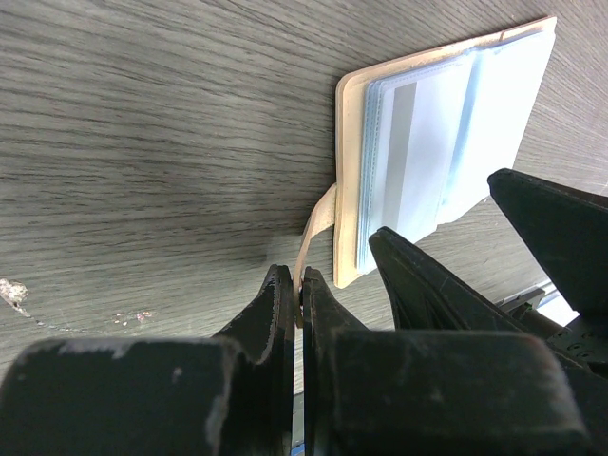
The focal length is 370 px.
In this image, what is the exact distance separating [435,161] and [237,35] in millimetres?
117

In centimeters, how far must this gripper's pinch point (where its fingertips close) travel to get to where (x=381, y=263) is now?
3.6

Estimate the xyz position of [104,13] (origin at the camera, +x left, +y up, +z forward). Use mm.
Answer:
(44, 48, 81)

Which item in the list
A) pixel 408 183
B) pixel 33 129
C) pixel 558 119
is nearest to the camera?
pixel 33 129

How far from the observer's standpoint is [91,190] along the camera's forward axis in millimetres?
97

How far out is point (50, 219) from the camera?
9.4 centimetres

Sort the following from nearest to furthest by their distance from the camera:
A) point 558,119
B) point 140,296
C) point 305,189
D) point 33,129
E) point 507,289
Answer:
point 33,129 < point 140,296 < point 305,189 < point 558,119 < point 507,289

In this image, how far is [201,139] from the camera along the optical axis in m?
0.110

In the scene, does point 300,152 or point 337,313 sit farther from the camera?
point 300,152

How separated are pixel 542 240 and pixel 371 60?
118 mm

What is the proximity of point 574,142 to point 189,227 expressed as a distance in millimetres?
360

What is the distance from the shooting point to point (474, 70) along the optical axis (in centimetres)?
16.9

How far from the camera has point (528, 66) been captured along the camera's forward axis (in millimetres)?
201

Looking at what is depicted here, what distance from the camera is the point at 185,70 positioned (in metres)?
0.098

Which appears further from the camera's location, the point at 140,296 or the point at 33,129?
the point at 140,296

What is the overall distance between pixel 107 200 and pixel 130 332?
1.98 inches

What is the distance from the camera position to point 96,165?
0.311 feet

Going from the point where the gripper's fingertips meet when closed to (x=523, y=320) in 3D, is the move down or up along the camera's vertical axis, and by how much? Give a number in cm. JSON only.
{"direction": "down", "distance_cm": 9.6}

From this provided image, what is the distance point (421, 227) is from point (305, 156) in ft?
0.313

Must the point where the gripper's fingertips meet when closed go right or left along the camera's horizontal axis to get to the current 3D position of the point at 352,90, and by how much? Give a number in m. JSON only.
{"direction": "right", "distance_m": 0.020}

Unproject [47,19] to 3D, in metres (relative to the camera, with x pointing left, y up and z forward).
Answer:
(0.053, 0.043, 0.076)

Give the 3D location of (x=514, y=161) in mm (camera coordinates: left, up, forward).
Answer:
(-140, 46, 247)

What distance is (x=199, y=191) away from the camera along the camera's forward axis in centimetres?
11.7

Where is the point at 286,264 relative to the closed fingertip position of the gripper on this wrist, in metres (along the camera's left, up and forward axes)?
(0.005, 0.003, 0.011)

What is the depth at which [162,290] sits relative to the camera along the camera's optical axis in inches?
4.97

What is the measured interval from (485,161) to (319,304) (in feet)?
0.551

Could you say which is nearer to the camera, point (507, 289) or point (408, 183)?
point (408, 183)
